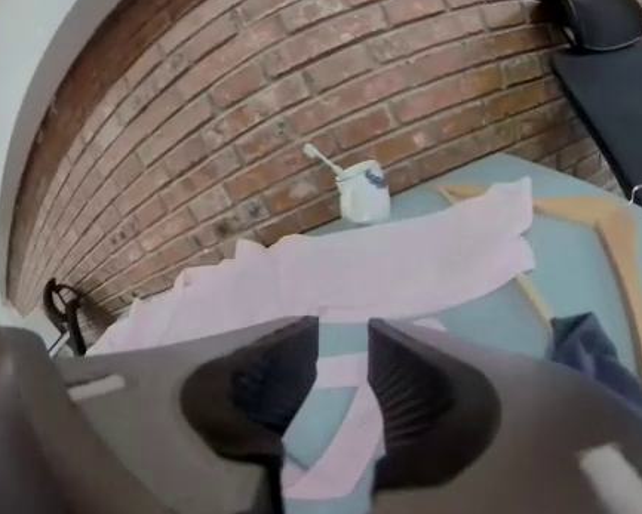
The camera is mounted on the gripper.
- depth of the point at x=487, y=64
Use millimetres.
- Estimated at 247 millimetres.
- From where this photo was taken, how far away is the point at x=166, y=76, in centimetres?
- Depth: 31.9 centimetres.
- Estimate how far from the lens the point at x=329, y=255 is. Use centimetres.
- The camera is 34.9 centimetres from the point at x=329, y=255.
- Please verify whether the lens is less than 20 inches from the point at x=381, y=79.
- Yes.
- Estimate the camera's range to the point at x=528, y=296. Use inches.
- Roughly 5.4 inches from the viewpoint.
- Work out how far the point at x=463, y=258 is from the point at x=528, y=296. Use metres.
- Best guess: 0.078 metres.
